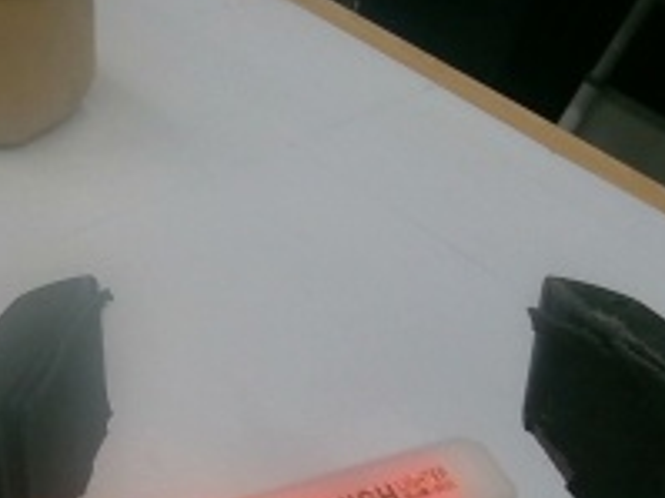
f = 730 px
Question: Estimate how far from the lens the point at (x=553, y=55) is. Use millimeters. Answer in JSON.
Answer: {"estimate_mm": 1679}

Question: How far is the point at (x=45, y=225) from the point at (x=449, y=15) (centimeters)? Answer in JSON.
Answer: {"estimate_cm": 176.2}

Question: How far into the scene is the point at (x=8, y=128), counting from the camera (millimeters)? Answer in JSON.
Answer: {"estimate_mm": 251}

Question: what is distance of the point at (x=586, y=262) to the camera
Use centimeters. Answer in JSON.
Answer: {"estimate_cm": 33.5}

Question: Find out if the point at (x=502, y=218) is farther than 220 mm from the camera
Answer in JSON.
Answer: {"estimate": true}

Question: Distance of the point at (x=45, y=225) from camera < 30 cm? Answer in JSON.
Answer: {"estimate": true}

